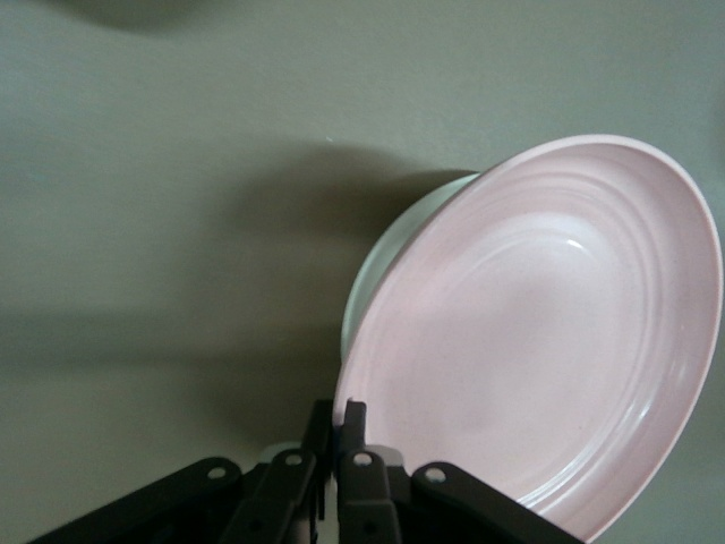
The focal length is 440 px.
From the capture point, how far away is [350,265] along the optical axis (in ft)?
0.863

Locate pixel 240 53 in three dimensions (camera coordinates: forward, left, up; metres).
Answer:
(0.215, 0.062, 0.110)

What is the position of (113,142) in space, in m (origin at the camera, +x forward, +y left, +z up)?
(0.207, 0.120, 0.064)

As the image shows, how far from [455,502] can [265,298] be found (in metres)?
0.175

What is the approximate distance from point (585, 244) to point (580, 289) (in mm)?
20

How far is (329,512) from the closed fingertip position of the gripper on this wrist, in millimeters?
47

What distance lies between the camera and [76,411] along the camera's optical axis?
0.234 metres

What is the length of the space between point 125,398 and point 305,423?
106mm

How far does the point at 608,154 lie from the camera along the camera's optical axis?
161mm

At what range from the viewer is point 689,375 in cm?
20.9

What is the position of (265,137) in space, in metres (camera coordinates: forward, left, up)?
(0.229, 0.052, 0.073)

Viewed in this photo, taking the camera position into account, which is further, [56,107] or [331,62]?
[331,62]

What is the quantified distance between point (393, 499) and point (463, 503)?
0.018m

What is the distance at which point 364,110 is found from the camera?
0.793 ft

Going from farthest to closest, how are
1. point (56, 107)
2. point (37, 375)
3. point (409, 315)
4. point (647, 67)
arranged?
1. point (647, 67)
2. point (37, 375)
3. point (56, 107)
4. point (409, 315)

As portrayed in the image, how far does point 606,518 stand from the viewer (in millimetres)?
214

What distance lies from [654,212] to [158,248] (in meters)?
0.232

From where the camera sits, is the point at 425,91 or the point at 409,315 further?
the point at 425,91

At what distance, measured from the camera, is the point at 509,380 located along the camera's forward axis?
0.195 m

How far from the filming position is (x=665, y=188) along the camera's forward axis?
0.173 meters

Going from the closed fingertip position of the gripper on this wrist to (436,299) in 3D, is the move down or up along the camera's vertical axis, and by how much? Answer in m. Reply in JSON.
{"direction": "up", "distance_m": 0.053}

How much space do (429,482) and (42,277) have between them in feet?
0.685

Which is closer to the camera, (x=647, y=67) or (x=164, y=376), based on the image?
(x=164, y=376)

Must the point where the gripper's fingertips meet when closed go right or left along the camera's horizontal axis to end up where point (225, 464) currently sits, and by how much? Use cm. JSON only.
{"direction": "left", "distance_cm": 2.6}

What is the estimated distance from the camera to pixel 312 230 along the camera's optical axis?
25.0cm

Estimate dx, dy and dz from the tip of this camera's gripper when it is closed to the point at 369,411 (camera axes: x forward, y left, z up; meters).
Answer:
(0.006, -0.012, 0.010)

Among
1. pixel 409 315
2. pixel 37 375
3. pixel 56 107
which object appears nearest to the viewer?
pixel 409 315
